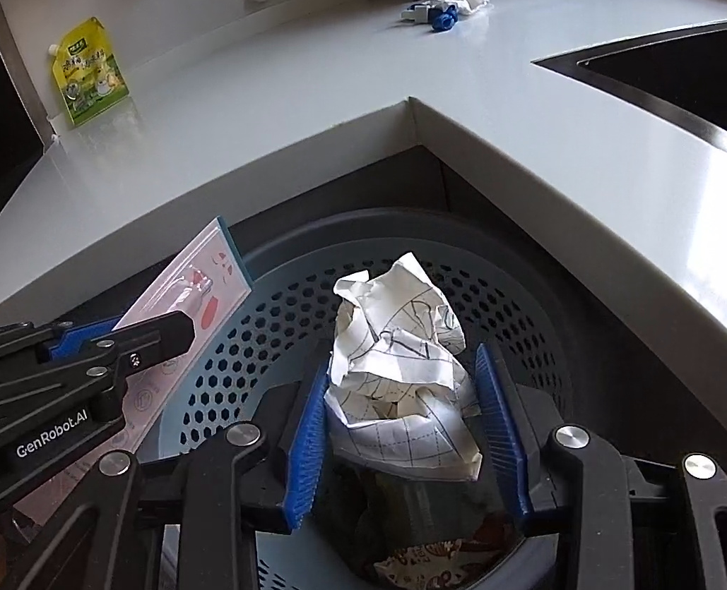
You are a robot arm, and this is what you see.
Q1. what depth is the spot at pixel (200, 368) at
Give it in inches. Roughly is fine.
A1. 12

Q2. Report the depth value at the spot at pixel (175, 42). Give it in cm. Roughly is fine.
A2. 65

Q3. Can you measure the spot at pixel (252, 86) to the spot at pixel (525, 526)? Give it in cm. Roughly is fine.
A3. 43

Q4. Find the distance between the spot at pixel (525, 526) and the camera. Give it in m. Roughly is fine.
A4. 0.06

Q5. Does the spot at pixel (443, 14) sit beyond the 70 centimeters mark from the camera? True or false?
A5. False

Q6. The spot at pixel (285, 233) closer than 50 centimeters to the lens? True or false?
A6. True

